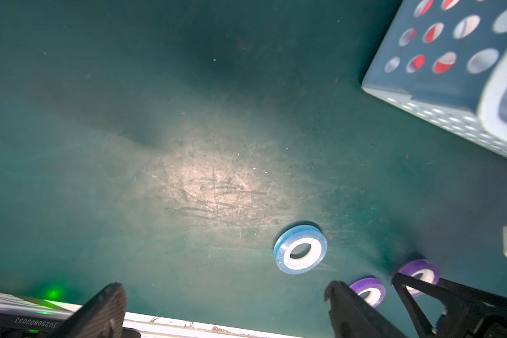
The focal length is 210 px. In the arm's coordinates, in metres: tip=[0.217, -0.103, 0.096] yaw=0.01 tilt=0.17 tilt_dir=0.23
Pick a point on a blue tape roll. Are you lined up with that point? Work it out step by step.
Blue tape roll: pixel (303, 233)
Where the gripper would land: (211, 183)
Offset right in the picture ~ 0.085 m
Offset up in the picture ~ -0.058 m
Picture right, in the arm's axes = (cos(yaw), sin(yaw)) = (cos(0.01), sin(0.01)) = (1.000, 0.010)
Picture up, in the arm's axes = (-sin(yaw), cos(yaw)) = (-0.010, 1.000)
Move = offset right * picture right + offset up * picture up = 0.085 * (1.000, 0.010) + (-0.058) * (-0.010, 1.000) = (0.086, -0.057) m
New position = tip + move = (0.217, -0.103) + (0.086, -0.057) = (0.303, -0.160) m
Length of the move = sqrt(0.086**2 + (-0.057)**2) = 0.103 m
Lined up (within 0.02 m)? 0.103 >= 0.02, so no
